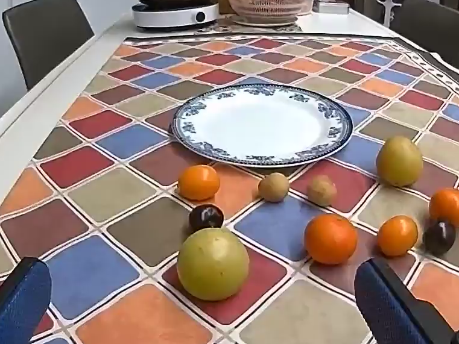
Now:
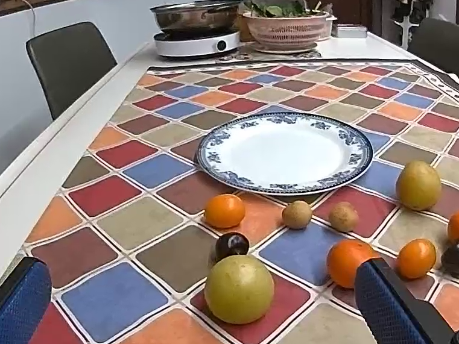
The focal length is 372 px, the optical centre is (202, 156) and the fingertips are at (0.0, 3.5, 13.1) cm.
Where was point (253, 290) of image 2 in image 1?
[227, 265]
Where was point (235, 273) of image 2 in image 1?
[208, 247]
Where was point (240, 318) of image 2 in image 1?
[213, 295]
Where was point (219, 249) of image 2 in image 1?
[193, 221]
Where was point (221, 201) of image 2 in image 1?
[195, 172]
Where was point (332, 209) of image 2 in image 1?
[309, 182]
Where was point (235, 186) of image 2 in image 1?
[210, 157]
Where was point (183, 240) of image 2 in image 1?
[156, 212]
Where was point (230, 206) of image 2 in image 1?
[204, 177]
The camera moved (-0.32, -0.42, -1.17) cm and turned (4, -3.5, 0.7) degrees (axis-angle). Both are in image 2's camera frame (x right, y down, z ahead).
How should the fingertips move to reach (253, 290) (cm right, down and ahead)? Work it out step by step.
In image 1: (227, 265)
Lens distortion: small
Without the rotation = (227, 265) rotated by (-4, 3.5, -0.7) degrees = (252, 294)
Disparity in y = 294 − 290 = 4 px, too small to triangulate
Depth by eye ≈ 23.4 cm
Right of the camera ≈ 3.4 cm
Down from the camera ≈ 8.9 cm
Offset = (right, down, depth) − fingertips = (3.4, 8.9, 23.4) − (0.0, 3.5, 13.1) = (3.4, 5.4, 10.3) cm
Is that point where the fingertips would close? no
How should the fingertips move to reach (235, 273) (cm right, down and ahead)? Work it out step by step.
In image 1: (208, 247)
Lens distortion: small
Without the rotation = (208, 247) rotated by (-4, 3.5, -0.7) degrees = (232, 275)
Disparity in x = 232 − 235 = -3 px, too small to triangulate
Depth by eye ≈ 23.9 cm
Right of the camera ≈ 2.2 cm
Down from the camera ≈ 7.9 cm
Offset = (right, down, depth) − fingertips = (2.2, 7.9, 23.9) − (0.0, 3.5, 13.1) = (2.2, 4.4, 10.8) cm
Is that point where the fingertips would close? no
